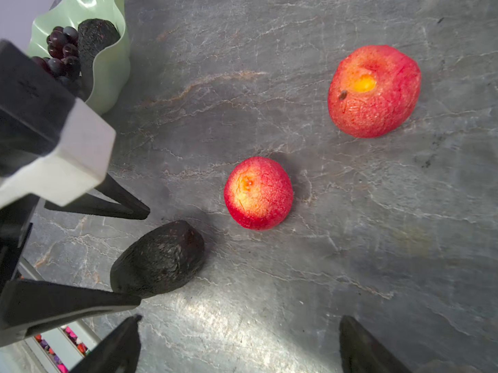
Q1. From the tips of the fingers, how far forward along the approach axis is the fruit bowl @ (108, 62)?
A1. About 9.4 inches.

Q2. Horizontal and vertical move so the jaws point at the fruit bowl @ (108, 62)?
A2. 5.6 inches to the left and 3.9 inches up should do it.

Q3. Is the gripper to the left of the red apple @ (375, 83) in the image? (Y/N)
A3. Y.

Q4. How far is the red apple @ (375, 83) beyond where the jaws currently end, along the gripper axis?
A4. 3.8 inches or so.

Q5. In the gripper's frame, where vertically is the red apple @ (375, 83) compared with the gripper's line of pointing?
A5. 3.2 inches up relative to the gripper axis.

